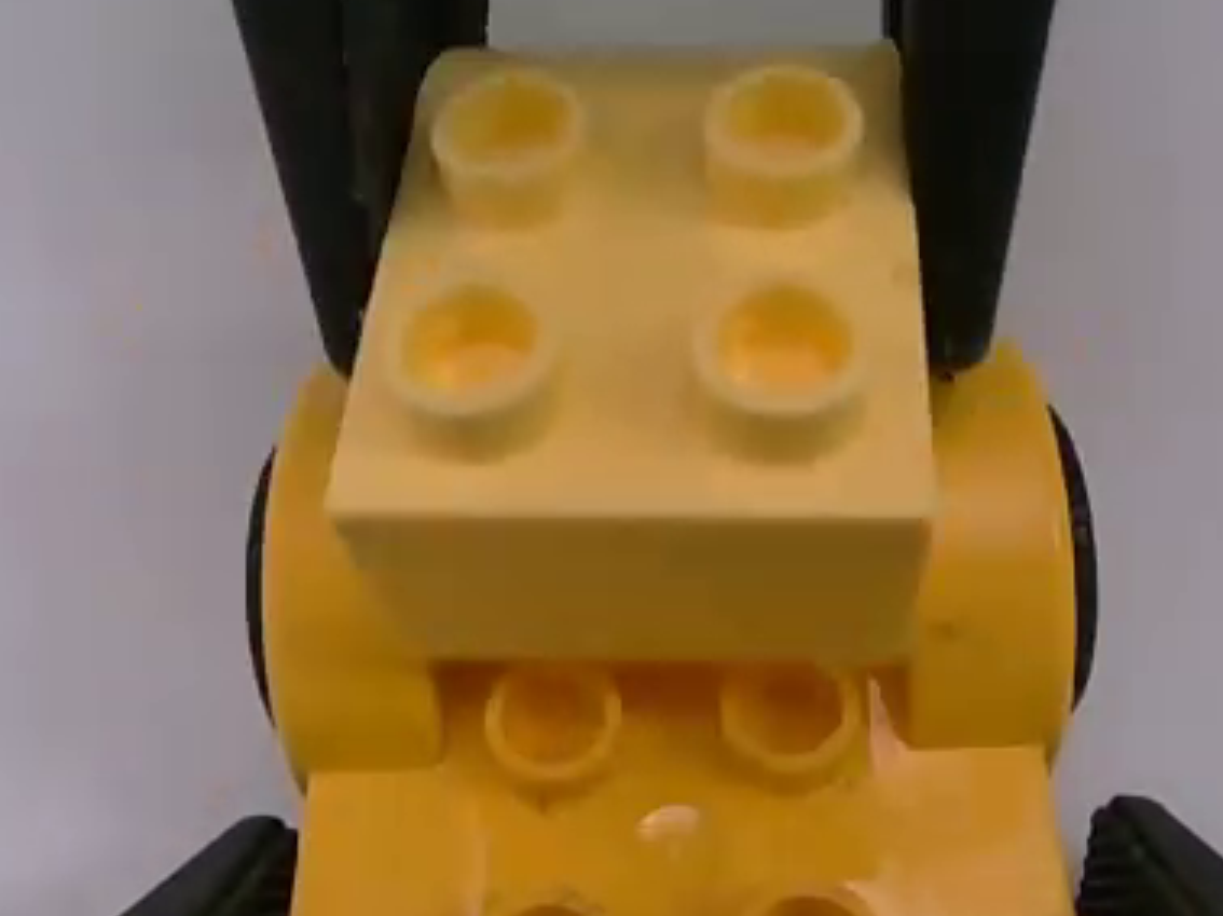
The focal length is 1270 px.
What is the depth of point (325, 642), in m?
0.084
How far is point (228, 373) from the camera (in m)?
0.133
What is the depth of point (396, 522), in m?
0.067
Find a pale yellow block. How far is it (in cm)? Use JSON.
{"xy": [639, 580], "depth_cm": 7.1}
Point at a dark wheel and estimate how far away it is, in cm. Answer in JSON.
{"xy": [1082, 561], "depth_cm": 9.1}
